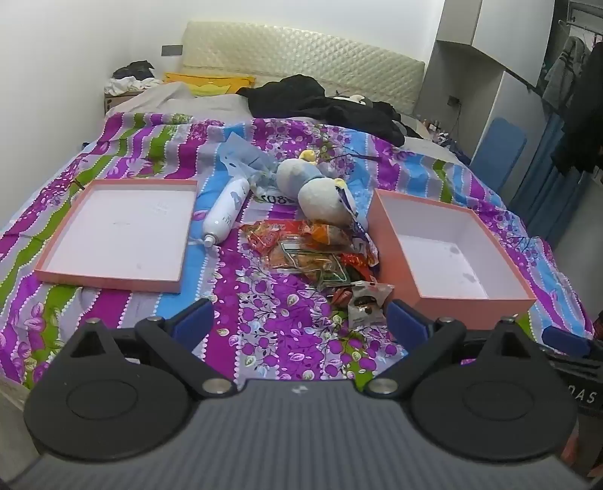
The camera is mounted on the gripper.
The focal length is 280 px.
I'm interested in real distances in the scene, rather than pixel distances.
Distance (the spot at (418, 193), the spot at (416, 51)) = 1.64 meters
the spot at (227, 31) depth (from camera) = 1.56 meters
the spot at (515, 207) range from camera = 2.10 meters
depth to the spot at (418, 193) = 0.92 meters
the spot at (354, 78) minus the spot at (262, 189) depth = 1.10 meters
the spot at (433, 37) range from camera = 1.66 meters
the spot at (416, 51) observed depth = 1.75 meters
